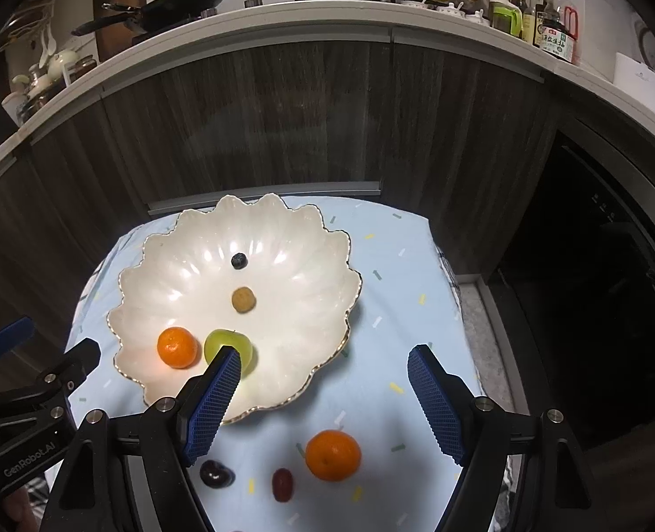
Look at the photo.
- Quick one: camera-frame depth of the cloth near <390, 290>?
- It's roughly 325 millimetres from the lens.
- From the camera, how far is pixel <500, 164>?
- Depth: 524 millimetres.
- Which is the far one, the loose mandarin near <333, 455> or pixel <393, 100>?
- Pixel <393, 100> is the more distant one.
